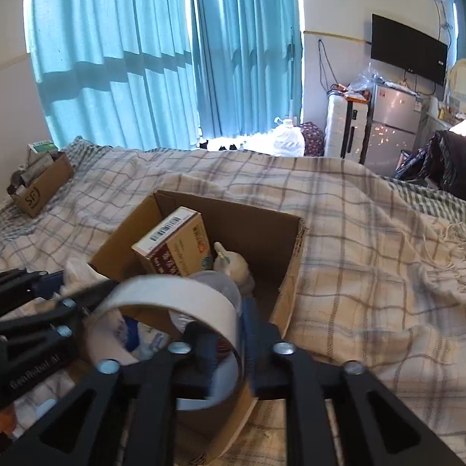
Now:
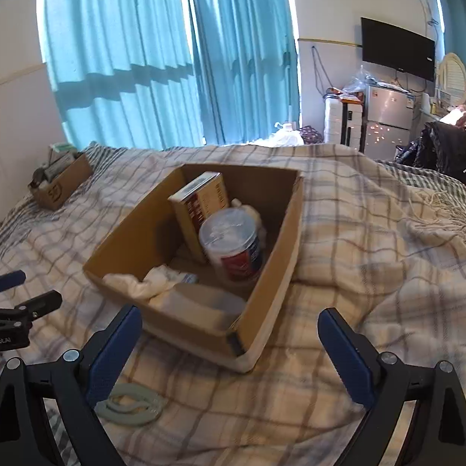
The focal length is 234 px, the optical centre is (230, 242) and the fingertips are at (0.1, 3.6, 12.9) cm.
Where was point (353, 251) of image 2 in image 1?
[356, 309]
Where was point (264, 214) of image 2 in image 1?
[252, 262]
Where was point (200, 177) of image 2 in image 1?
[174, 215]
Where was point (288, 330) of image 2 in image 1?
[269, 411]
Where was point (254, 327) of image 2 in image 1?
[224, 442]
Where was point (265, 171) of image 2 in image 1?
[257, 212]
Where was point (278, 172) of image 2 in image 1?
[274, 215]
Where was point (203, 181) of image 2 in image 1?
[177, 224]
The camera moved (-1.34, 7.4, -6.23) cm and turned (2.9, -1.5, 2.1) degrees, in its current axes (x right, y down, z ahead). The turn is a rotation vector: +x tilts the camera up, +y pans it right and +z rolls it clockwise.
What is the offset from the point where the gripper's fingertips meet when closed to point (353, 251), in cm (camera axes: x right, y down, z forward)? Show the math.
Same point in image 1: (356, 309)
Lens distortion: too large to triangulate
Depth ≈ 29.3 cm
Right of the camera ≈ 17.1 cm
Down from the camera ≈ 1.2 cm
Offset = (right, down, depth) − fingertips = (17.1, 1.2, 29.3) − (0.1, 3.6, 12.9) = (17.0, -2.4, 16.4) cm
Between the fingers? no
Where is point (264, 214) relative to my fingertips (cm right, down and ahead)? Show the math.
Same point in image 1: (252, 262)
Lens distortion: small
With the camera's turn undone = (252, 262) rotated by (-2.9, 1.5, -2.1) degrees = (259, 273)
Disparity in y = 273 − 214 = 59 px
Pixels from centre = 273 − 242 = 31 px
Depth = (focal length × move down − pixels from centre × move ahead) ÷ disparity = (234 × 7.4 − 31 × (-6.23)) ÷ 59 = (1731.6 − (-193.13)) ÷ 59 = 1924.73 ÷ 59 = 32.6 cm
Right of the camera = (x − centre x) × depth ÷ focal length = (264 − 230) × 32.6 ÷ 234 = 4.7 cm
Down from the camera = (y − centre y) × depth ÷ focal length = (214 − 242) × 32.6 ÷ 234 = -3.9 cm
Offset = (right, down, depth) − fingertips = (4.7, -3.9, 32.6) − (0.1, 3.6, 12.9) = (4.6, -7.5, 19.7) cm
Between the fingers? no
